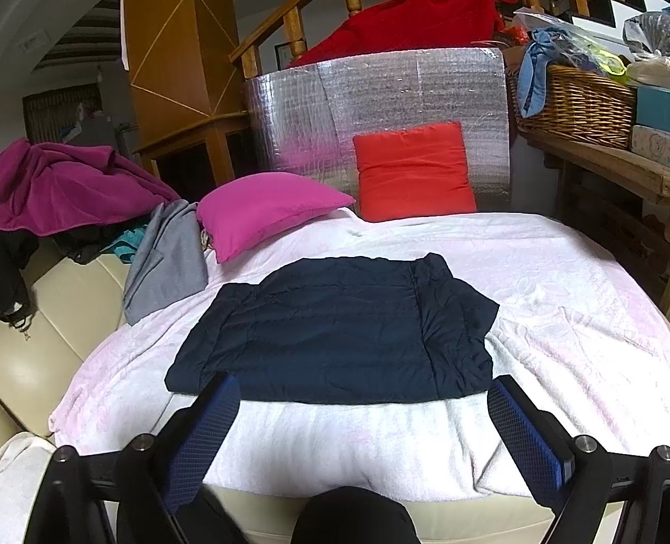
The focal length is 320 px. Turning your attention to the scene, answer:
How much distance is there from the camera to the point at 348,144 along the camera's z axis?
1164mm

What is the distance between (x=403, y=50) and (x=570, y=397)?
114.7 cm

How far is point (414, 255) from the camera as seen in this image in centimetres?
71.7

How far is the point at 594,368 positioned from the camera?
0.332 m

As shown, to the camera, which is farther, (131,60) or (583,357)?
(131,60)

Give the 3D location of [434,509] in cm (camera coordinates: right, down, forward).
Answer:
(10.4, 26.1, 27.3)

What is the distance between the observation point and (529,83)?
616mm

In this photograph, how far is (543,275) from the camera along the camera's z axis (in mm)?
549

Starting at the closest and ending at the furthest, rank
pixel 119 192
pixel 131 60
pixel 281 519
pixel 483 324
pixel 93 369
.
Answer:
pixel 281 519, pixel 483 324, pixel 93 369, pixel 119 192, pixel 131 60

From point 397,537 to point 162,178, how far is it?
52.92 inches

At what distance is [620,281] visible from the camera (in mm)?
478

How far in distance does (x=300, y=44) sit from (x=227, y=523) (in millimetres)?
1435

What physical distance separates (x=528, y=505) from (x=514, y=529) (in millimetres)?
46

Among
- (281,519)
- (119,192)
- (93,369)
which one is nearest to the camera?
(281,519)

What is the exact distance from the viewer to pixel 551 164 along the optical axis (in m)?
1.002

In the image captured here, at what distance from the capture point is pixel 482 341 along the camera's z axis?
0.395 m

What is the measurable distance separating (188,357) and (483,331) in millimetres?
444

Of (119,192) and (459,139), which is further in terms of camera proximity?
(459,139)

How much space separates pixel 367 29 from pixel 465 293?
1023 millimetres

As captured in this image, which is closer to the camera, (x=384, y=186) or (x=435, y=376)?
(x=435, y=376)

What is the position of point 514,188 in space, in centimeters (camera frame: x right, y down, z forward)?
(69.5, -33.4, 110.0)

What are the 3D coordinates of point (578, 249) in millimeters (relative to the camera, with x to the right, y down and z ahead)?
(573, -59, 607)

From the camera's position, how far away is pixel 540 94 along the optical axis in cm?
61.8
